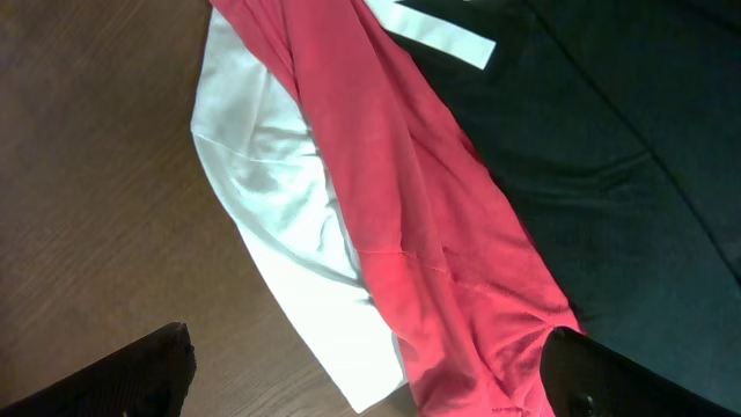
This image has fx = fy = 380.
### How far to go forward till I'm level with the black cloth near [595, 110]? Round it.
About 13 centimetres.

### Alignment to the black cloth near [595, 110], two components please: lateral and vertical. Round it.
It needs 12 centimetres to the right and 4 centimetres up.

### Should the TCP slide left or right to align with the red garment near [469, 299]?
Right!

### What's the forward offset of the red garment near [469, 299] from the fingertips along the tool axis? Round it.
Approximately 11 centimetres.

